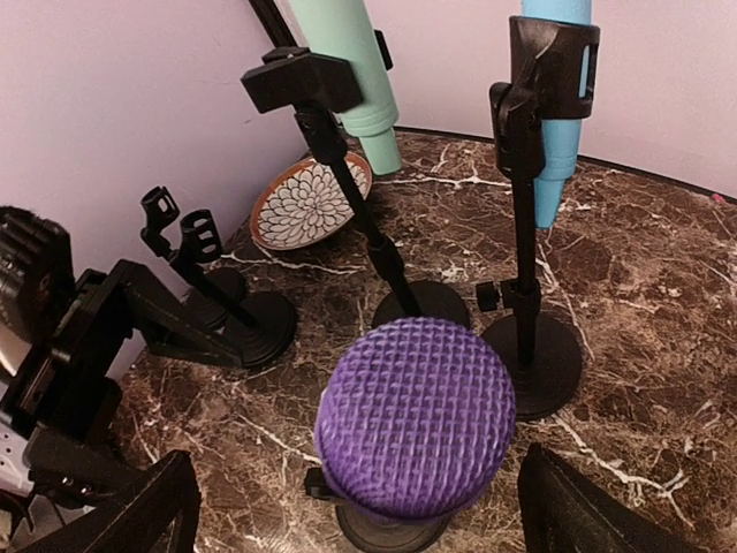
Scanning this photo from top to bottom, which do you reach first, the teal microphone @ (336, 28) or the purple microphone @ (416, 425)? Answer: the teal microphone
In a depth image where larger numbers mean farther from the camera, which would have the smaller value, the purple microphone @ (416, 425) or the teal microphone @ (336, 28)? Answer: the purple microphone
